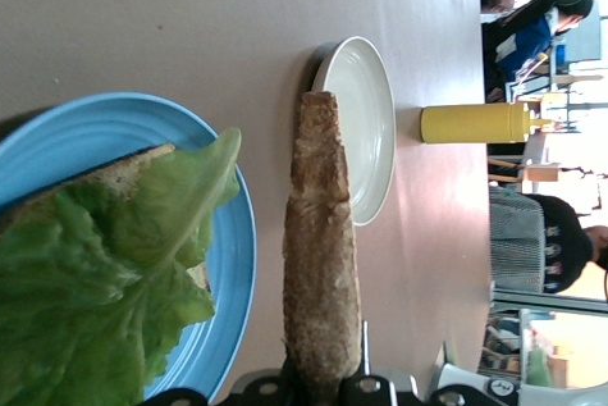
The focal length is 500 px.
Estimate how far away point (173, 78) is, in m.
0.323
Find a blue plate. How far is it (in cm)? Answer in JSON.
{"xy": [91, 131], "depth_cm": 25.7}
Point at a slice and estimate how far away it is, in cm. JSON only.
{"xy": [321, 258], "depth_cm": 12.2}
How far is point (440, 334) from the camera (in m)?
0.982
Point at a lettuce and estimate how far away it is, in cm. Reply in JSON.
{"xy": [91, 323], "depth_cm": 22.5}
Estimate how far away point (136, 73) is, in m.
0.295
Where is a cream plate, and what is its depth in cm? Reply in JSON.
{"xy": [365, 124], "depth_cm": 60.7}
